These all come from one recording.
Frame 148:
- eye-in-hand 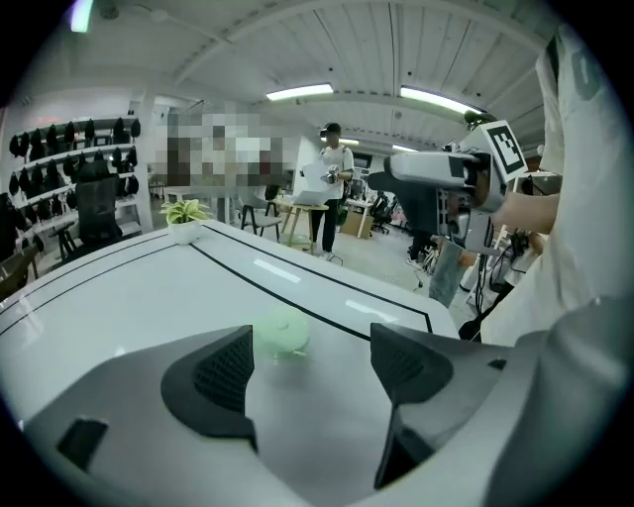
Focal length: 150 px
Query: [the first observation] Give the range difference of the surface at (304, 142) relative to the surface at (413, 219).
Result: 385 centimetres
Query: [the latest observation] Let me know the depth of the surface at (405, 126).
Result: 270 centimetres
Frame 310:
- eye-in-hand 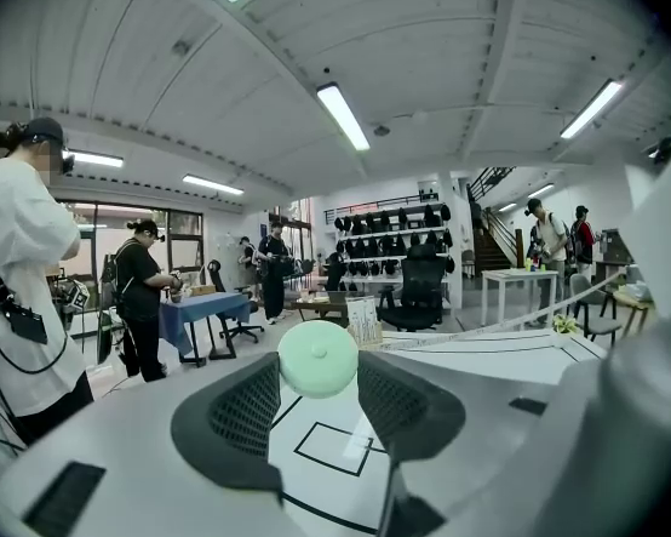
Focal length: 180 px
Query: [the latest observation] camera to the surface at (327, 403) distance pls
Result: 30 centimetres
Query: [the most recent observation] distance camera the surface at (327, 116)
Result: 188 centimetres
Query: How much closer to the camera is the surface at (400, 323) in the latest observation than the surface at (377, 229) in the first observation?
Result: 256 centimetres
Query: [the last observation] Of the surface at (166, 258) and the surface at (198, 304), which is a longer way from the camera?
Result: the surface at (166, 258)
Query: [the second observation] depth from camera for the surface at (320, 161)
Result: 315 centimetres
